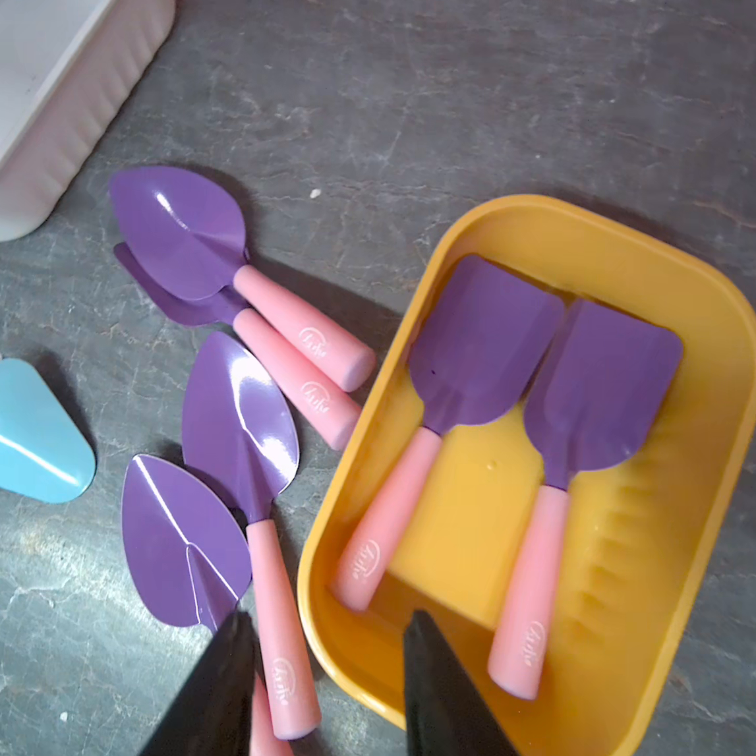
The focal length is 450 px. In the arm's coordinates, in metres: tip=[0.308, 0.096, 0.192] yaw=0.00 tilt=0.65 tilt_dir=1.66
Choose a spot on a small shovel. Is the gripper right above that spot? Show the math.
Small shovel: at (240, 446)
Spot straight below the gripper: (342, 541)
Gap right in the picture ≈ -0.066 m
Gap up in the picture ≈ 0.049 m
Picture right, in the arm's axes = (cos(yaw), sin(yaw)) = (cos(0.00), sin(0.00)) = (1.000, 0.000)
Picture up, in the arm's axes = (-sin(yaw), cos(yaw)) = (0.000, 1.000)
Move = gap right * picture right + gap up * picture up = -0.066 * (1.000, 0.000) + 0.049 * (0.000, 1.000) = (-0.066, 0.049) m
Target = tip + move = (0.308, 0.096) + (-0.066, 0.049) = (0.242, 0.145) m
Length of the move = sqrt((-0.066)^2 + 0.049^2) = 0.082 m
Lined up (within 0.02 m)? 0.082 >= 0.02, so no
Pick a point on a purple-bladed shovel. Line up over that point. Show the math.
Purple-bladed shovel: at (614, 358)
Spot straight below the gripper: (342, 541)
Gap right in the picture ≈ 0.151 m
Gap up in the picture ≈ 0.094 m
Picture right, in the arm's axes = (cos(yaw), sin(yaw)) = (cos(0.00), sin(0.00)) = (1.000, 0.000)
Picture up, in the arm's axes = (-sin(yaw), cos(yaw)) = (0.000, 1.000)
Move = gap right * picture right + gap up * picture up = 0.151 * (1.000, 0.000) + 0.094 * (0.000, 1.000) = (0.151, 0.094) m
Target = tip + move = (0.308, 0.096) + (0.151, 0.094) = (0.459, 0.190) m
Length of the move = sqrt(0.151^2 + 0.094^2) = 0.178 m
Lined up before the move (within 0.02 m)? 0.178 >= 0.02, so no
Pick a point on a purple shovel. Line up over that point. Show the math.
Purple shovel: at (179, 218)
Spot straight below the gripper: (342, 541)
Gap right in the picture ≈ -0.110 m
Gap up in the picture ≈ 0.189 m
Picture right, in the arm's axes = (cos(yaw), sin(yaw)) = (cos(0.00), sin(0.00)) = (1.000, 0.000)
Picture up, in the arm's axes = (-sin(yaw), cos(yaw)) = (0.000, 1.000)
Move = gap right * picture right + gap up * picture up = -0.110 * (1.000, 0.000) + 0.189 * (0.000, 1.000) = (-0.110, 0.189) m
Target = tip + move = (0.308, 0.096) + (-0.110, 0.189) = (0.198, 0.285) m
Length of the move = sqrt((-0.110)^2 + 0.189^2) = 0.219 m
Lined up before the move (within 0.02 m)? 0.219 >= 0.02, so no
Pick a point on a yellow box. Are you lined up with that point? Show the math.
Yellow box: at (649, 509)
Spot straight below the gripper: (342, 541)
Gap right in the picture ≈ 0.162 m
Gap up in the picture ≈ 0.018 m
Picture right, in the arm's axes = (cos(yaw), sin(yaw)) = (cos(0.00), sin(0.00)) = (1.000, 0.000)
Picture up, in the arm's axes = (-sin(yaw), cos(yaw)) = (0.000, 1.000)
Move = gap right * picture right + gap up * picture up = 0.162 * (1.000, 0.000) + 0.018 * (0.000, 1.000) = (0.162, 0.018) m
Target = tip + move = (0.308, 0.096) + (0.162, 0.018) = (0.470, 0.114) m
Length of the move = sqrt(0.162^2 + 0.018^2) = 0.163 m
Lined up (within 0.02 m)? 0.163 >= 0.02, so no
